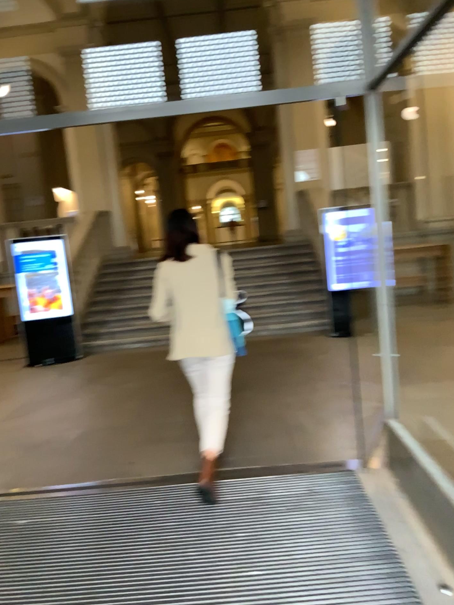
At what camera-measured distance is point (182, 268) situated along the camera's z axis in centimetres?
313

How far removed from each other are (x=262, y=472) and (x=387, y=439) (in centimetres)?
82

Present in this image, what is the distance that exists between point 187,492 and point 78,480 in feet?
2.68

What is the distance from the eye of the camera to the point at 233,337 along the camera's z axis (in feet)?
10.4

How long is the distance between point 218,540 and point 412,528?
0.95m

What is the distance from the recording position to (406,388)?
4.45m

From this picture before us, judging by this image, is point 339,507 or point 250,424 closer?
point 339,507

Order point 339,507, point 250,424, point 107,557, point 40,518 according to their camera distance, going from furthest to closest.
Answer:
point 250,424, point 40,518, point 339,507, point 107,557

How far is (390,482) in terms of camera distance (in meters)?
2.98

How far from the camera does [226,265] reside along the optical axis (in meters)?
3.17

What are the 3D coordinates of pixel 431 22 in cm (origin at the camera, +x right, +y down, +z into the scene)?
(84, -115, 212)

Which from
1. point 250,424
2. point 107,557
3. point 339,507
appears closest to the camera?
point 107,557

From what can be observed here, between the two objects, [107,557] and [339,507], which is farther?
[339,507]

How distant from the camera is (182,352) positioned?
312cm

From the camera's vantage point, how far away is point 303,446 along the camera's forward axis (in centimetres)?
365

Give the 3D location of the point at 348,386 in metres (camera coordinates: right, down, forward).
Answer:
(1.16, 0.79, 4.91)

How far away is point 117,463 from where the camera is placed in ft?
12.1

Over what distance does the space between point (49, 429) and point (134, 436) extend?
0.85 m

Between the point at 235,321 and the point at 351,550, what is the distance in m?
1.39

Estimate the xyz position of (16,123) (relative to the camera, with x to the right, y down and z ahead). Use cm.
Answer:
(-129, -110, 316)

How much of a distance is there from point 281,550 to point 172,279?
159 cm

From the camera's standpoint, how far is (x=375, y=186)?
10.5 feet
